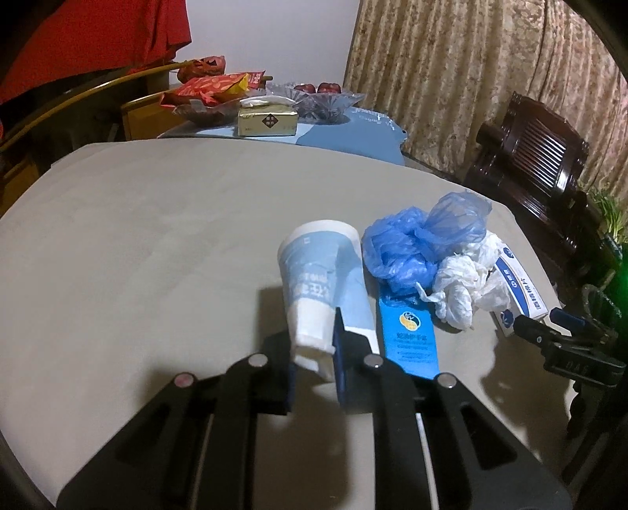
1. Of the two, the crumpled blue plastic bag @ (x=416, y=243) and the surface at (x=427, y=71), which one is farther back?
surface at (x=427, y=71)
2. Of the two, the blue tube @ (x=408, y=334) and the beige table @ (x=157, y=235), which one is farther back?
beige table
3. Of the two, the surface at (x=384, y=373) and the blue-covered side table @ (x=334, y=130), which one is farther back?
blue-covered side table @ (x=334, y=130)
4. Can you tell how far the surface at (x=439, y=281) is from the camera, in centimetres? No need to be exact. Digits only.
17
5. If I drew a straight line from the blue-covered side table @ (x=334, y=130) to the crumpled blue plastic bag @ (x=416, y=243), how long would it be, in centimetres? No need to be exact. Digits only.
45
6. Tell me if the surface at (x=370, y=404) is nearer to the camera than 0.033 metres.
No
